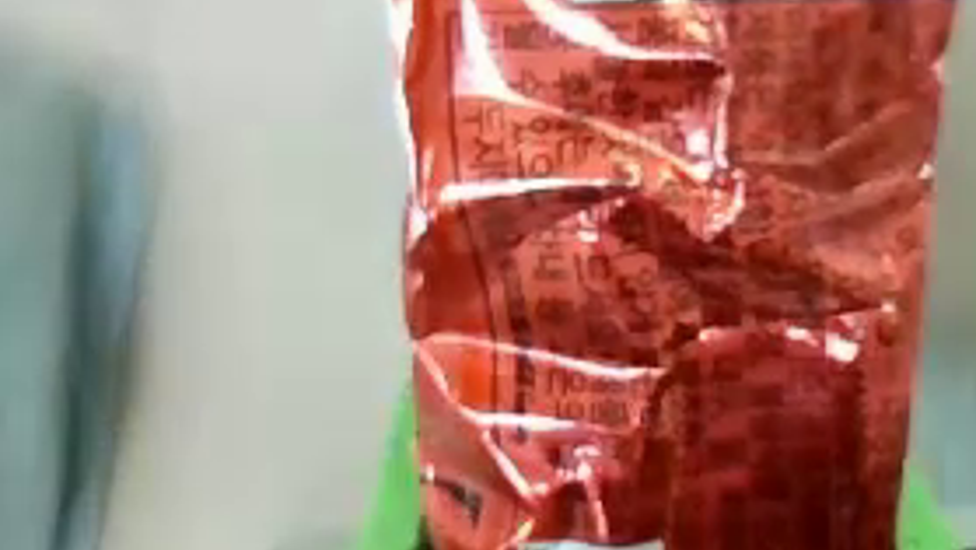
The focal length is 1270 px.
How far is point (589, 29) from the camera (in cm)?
9.5
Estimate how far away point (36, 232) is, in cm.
29.9
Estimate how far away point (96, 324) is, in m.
0.352
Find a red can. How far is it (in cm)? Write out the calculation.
Location: (655, 194)
Edge pixels: (407, 262), (925, 262)
Apparent size = 925 - 407 = 518 px
True size: about 4.3 cm
Distance = focal length * true size / apparent size = 1270 * 4.3 / 518 = 10.5 cm
